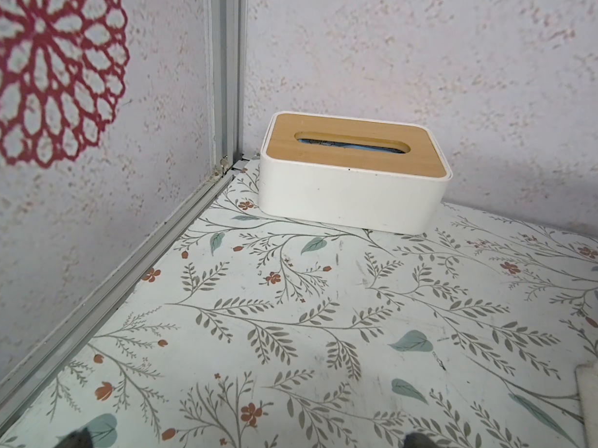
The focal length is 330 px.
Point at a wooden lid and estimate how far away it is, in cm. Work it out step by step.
Position in the image: (348, 157)
Edge pixels: (271, 133), (438, 153)
Apparent span = sqrt((438 - 271)^2 + (153 - 133)^2) = 168 px
True span: about 17.0 cm
Depth = focal length * true span / apparent span = 330 * 17.0 / 168 = 33.4 cm
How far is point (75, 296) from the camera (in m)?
0.307
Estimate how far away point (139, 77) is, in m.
0.307
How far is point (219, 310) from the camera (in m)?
0.257
